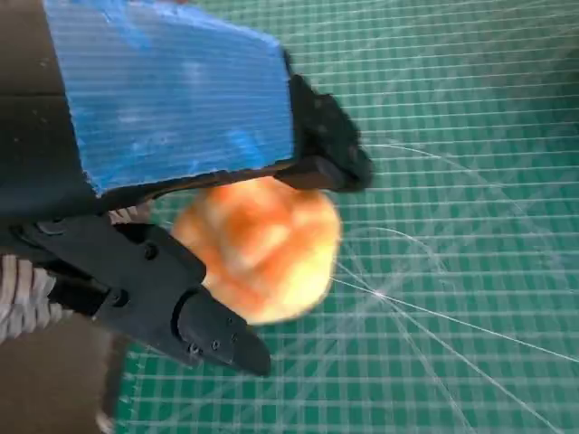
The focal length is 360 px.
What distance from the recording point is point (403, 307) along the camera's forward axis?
16.5 centimetres

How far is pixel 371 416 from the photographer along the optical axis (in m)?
0.148

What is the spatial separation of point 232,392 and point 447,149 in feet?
0.545

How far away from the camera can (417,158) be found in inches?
7.68

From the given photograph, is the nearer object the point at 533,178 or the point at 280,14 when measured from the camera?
the point at 533,178

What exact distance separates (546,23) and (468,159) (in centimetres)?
11.8

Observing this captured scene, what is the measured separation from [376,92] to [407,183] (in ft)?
0.212

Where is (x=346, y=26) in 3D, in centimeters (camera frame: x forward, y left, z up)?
(24.1, -3.9, 13.2)

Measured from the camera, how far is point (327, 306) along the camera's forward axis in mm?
168

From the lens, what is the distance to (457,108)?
0.205 metres

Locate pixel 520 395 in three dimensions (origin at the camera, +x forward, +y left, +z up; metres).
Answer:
(0.146, -0.096, -0.073)

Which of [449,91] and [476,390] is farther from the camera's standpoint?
[449,91]

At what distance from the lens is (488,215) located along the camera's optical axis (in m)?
0.178

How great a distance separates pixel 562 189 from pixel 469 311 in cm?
8.3

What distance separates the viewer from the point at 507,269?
0.546 feet

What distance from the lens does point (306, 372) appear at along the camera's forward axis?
6.18 inches

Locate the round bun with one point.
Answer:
(263, 249)
